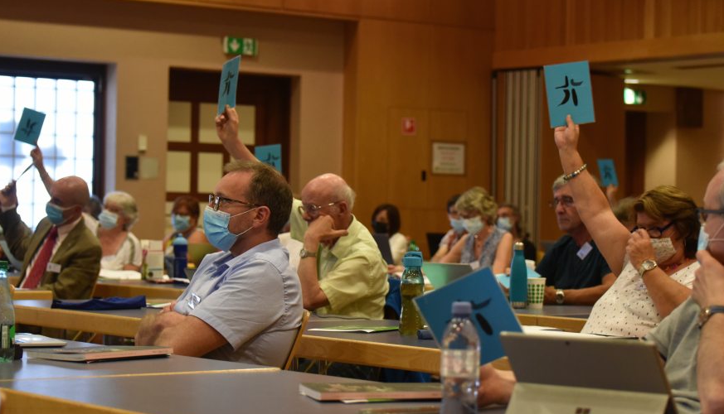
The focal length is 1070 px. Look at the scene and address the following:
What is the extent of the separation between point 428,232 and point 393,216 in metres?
1.46

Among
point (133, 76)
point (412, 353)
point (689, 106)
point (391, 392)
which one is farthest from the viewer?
point (689, 106)

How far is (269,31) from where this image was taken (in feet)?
35.3

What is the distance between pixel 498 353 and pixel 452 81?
9713 mm

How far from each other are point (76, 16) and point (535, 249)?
4.72 metres

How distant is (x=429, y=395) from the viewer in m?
2.15

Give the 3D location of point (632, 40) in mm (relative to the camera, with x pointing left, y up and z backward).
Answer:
(-2616, 1609, -10364)

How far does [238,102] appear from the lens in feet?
36.5

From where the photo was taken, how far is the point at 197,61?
10.5 metres

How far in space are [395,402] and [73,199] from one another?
4197mm

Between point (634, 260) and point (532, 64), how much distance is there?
8.27 metres

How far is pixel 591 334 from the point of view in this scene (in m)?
3.34

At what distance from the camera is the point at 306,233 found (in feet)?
15.1

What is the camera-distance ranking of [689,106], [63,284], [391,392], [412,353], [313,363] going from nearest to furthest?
1. [391,392]
2. [412,353]
3. [313,363]
4. [63,284]
5. [689,106]

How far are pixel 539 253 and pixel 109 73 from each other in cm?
442

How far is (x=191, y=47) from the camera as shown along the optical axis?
10.4 metres

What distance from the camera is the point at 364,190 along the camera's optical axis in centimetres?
1099

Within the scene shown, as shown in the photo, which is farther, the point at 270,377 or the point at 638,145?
the point at 638,145

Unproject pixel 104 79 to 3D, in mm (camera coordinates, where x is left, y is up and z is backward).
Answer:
(2478, 1227, -10392)

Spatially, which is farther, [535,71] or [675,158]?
[675,158]

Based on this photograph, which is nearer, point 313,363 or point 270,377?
point 270,377

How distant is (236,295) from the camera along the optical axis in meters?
3.14

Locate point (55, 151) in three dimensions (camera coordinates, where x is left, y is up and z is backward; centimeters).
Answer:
(291, 53, -1023)
